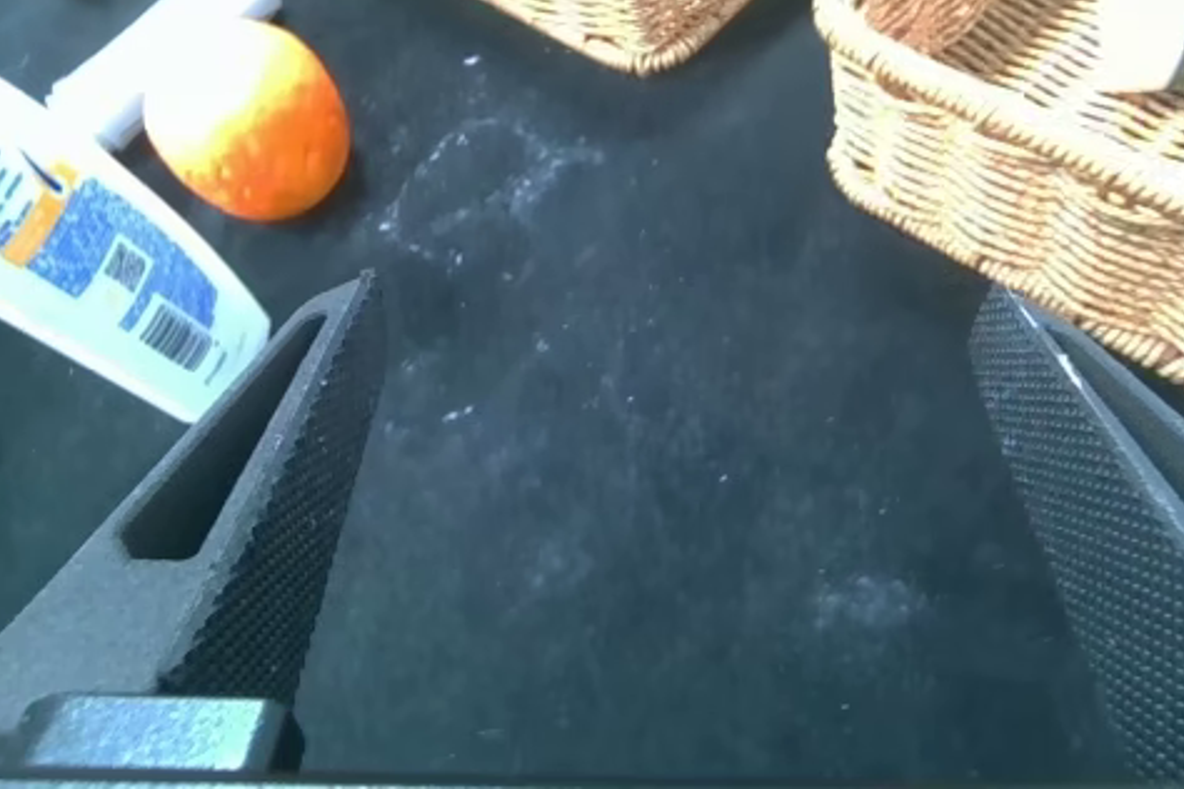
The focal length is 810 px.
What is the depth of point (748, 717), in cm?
20.3
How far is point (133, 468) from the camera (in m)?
0.302
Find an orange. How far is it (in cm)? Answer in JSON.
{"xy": [251, 136], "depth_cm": 30.5}
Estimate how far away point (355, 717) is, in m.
0.231
